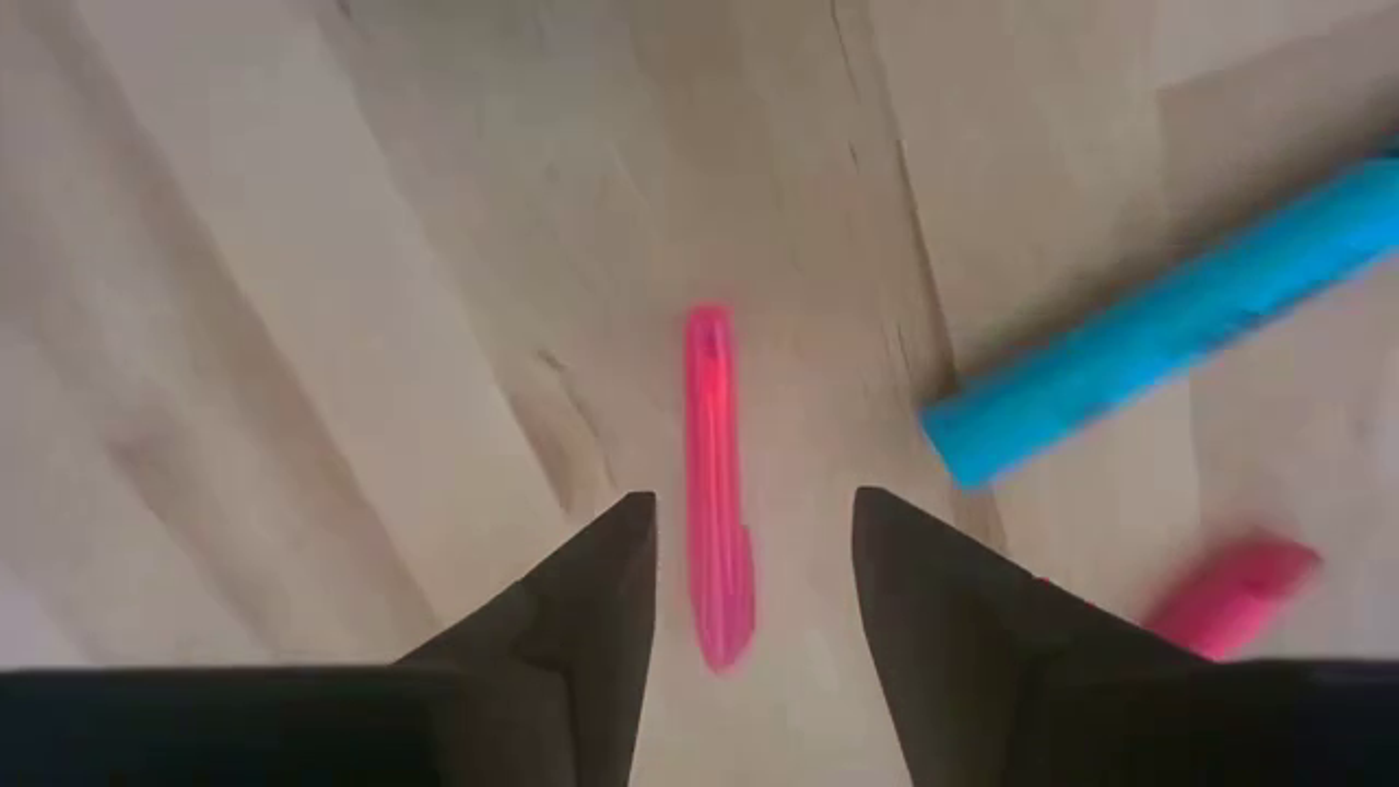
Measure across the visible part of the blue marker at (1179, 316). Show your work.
Real span ~ 1.7 cm
Edge pixels: (1158, 278), (1204, 360)
Apparent span = sqrt((1204 - 1158)**2 + (360 - 278)**2) = 94 px
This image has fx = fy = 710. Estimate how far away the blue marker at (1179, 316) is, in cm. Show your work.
Depth = focal length * real span / apparent span = 710 * 1.7 / 94 = 12.8 cm
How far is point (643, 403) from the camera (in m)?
0.154
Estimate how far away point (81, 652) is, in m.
0.184
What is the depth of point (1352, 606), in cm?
17.3
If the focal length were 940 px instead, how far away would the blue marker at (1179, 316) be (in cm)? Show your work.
Depth = focal length * real span / apparent span = 940 * 1.7 / 94 = 17.0 cm
